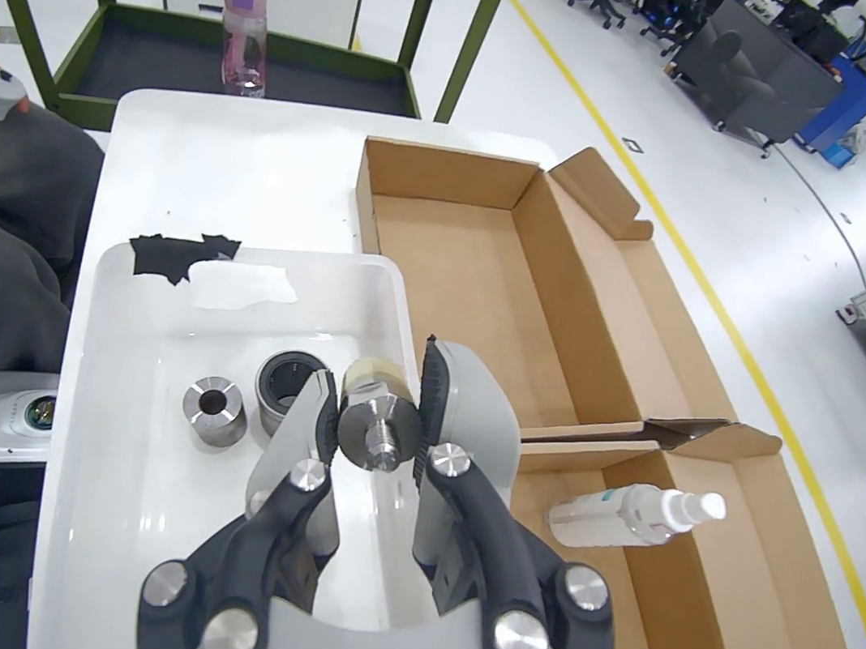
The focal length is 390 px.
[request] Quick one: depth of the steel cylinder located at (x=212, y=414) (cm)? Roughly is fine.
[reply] I'd estimate 28 centimeters.
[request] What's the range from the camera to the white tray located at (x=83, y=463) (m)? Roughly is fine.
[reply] Close to 0.23 meters.
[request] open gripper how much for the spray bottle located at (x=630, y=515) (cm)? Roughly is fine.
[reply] 4 centimeters wide.
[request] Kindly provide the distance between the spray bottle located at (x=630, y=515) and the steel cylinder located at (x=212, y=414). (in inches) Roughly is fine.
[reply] Roughly 12 inches in a straight line.
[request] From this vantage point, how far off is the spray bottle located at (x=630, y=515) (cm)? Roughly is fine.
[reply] The camera is 25 centimeters from the spray bottle located at (x=630, y=515).
